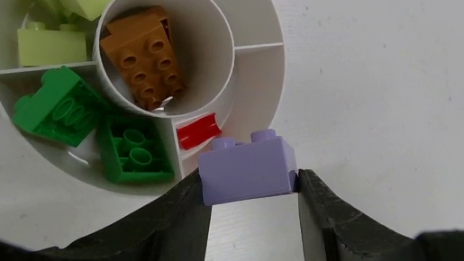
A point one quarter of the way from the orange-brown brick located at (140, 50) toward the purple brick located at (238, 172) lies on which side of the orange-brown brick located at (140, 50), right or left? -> right
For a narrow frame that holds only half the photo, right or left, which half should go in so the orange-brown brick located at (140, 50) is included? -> left
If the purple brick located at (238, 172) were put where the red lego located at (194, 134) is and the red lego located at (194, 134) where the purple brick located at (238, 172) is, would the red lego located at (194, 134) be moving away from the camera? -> no
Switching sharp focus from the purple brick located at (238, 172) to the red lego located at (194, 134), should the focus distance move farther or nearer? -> farther
